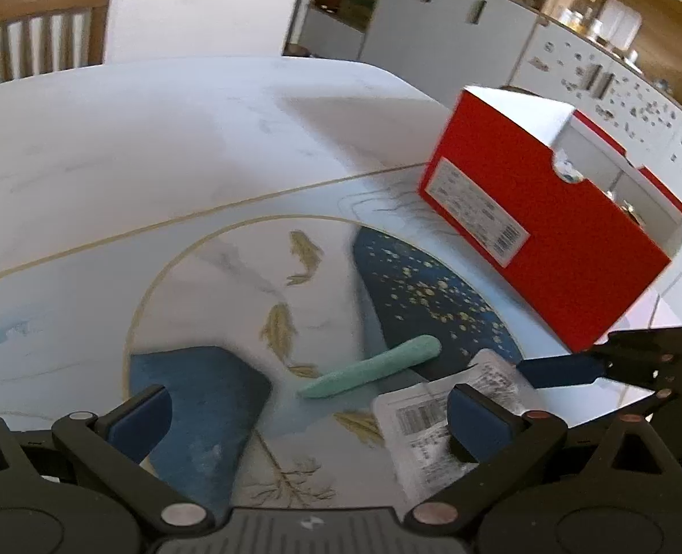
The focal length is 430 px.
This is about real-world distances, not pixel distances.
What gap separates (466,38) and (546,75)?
0.434m

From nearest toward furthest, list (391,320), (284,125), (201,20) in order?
(391,320) → (284,125) → (201,20)

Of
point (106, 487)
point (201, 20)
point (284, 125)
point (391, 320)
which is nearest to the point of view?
point (106, 487)

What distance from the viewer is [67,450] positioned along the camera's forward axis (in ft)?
0.228

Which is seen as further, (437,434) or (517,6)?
(517,6)

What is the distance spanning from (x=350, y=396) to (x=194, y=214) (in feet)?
0.507

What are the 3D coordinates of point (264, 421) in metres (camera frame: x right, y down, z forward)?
(-0.035, 0.067, 0.188)

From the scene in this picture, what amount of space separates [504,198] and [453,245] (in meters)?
0.056

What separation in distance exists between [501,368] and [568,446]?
0.590 feet

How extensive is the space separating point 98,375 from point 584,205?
0.309 m

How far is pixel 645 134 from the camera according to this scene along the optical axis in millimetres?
1331

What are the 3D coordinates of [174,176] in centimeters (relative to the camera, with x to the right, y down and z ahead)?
(-12.0, -7.4, 28.9)

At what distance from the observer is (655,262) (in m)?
0.224

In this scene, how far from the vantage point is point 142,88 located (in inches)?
14.55

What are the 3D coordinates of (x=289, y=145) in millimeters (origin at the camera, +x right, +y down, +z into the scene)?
(-44, -117, 364)

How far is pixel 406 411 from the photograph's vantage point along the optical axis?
21.3 cm

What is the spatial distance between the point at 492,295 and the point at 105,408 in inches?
10.35

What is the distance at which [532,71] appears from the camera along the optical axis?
1.604 meters

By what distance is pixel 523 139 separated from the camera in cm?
27.9

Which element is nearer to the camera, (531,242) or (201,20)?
(531,242)

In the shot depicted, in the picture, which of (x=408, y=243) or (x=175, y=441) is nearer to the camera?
(x=175, y=441)

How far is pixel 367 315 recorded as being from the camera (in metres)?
0.253

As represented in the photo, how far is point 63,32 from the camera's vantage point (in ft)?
2.291
